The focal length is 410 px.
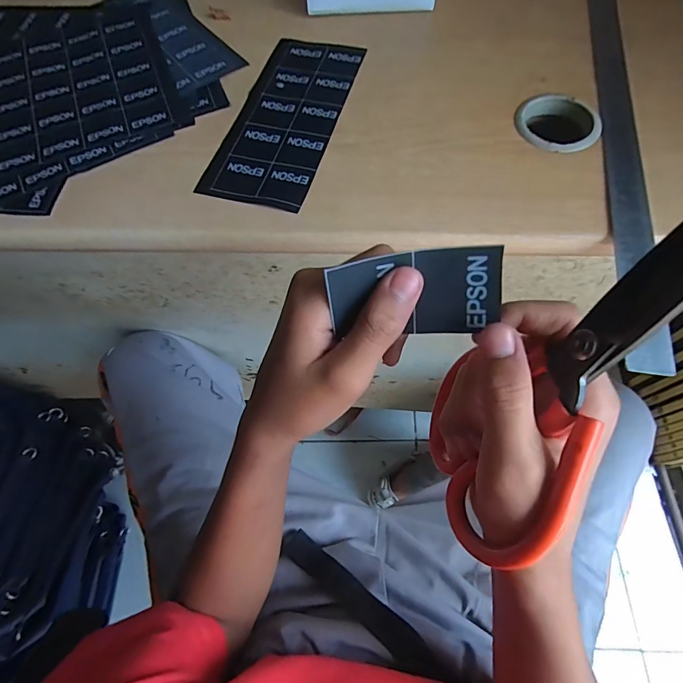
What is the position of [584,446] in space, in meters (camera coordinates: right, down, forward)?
(0.094, 0.040, 0.160)

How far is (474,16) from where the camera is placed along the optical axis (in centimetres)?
41.3

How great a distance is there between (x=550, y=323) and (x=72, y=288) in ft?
1.564

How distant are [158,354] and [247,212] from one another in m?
0.268

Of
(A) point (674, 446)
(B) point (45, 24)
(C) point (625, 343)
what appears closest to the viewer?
(C) point (625, 343)

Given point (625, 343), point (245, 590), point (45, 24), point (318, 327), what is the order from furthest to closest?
point (45, 24), point (245, 590), point (318, 327), point (625, 343)

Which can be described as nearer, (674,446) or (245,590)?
(245,590)

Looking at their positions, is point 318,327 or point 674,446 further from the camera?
point 674,446

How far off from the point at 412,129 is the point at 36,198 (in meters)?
0.323

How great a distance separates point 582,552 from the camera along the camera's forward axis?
0.417 metres

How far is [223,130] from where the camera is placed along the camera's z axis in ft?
1.215

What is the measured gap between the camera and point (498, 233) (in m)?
0.312

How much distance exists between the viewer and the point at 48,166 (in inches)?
14.13

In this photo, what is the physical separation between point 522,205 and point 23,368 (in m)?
0.852

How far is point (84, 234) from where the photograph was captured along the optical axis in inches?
13.13

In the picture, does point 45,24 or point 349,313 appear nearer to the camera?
point 349,313

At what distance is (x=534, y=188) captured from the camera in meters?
0.323

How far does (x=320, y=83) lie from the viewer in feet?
1.274

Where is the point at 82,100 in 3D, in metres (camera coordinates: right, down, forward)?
(-0.245, -0.228, 0.391)

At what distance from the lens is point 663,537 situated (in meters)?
0.863

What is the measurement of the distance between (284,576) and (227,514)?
6.83 inches

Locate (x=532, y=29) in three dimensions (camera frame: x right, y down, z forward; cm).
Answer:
(18.6, -30.4, 40.2)
